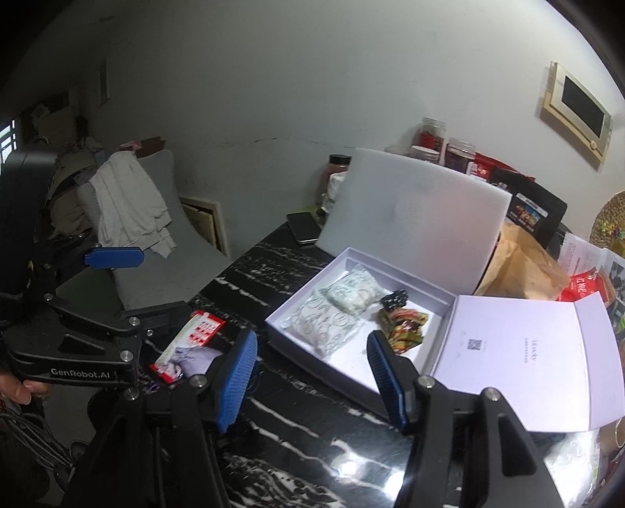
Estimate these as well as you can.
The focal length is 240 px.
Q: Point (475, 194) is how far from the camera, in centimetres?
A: Depth: 29.4 centimetres.
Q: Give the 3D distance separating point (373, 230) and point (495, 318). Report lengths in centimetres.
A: About 28.1 centimetres apart.
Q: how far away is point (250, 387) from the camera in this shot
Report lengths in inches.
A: About 11.5 inches.
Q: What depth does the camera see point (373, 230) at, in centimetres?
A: It's roughly 45.6 centimetres from the lens.
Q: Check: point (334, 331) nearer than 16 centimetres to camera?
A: no
